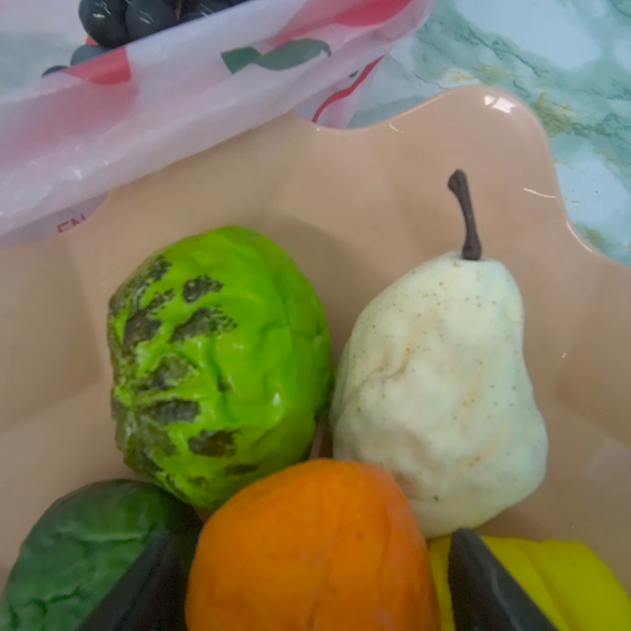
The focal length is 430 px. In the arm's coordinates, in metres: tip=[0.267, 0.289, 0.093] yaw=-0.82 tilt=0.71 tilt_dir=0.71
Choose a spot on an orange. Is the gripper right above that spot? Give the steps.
Orange: pixel (312, 600)
Where the gripper would land: (304, 555)
Gap right in the picture ≈ -0.001 m
Gap up in the picture ≈ -0.001 m
Picture right, in the arm's axes = (cos(yaw), sin(yaw)) = (cos(-0.82), sin(-0.82)) = (0.682, -0.731)
Picture up, in the arm's axes = (-sin(yaw), cos(yaw)) = (0.731, 0.682)
Move = gap right * picture right + gap up * picture up = -0.001 * (0.682, -0.731) + (-0.001) * (0.731, 0.682) = (-0.001, 0.000) m
Goal = tip + move = (0.267, 0.289) + (-0.001, 0.000) = (0.266, 0.289) m
Distance to move = sqrt((-0.001)^2 + 0.000^2) = 0.001 m
Lined up (within 0.02 m)? 0.001 < 0.02, so yes
